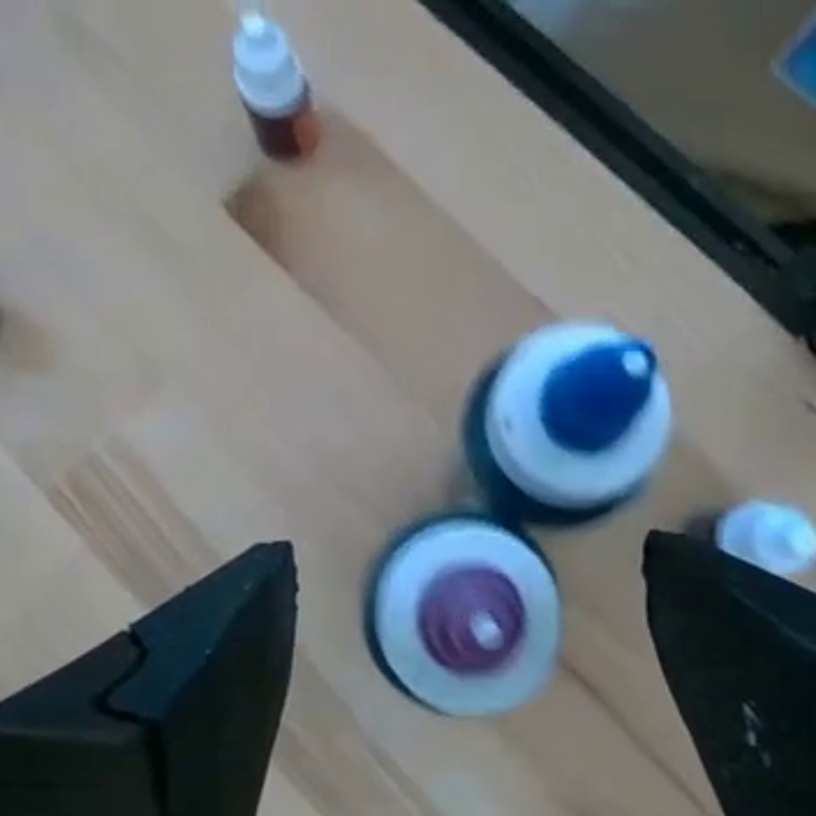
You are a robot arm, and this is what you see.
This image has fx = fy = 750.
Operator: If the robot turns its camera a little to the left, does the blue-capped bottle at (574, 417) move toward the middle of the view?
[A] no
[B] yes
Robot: A
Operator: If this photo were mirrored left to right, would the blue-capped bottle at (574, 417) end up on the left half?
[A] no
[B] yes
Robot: B
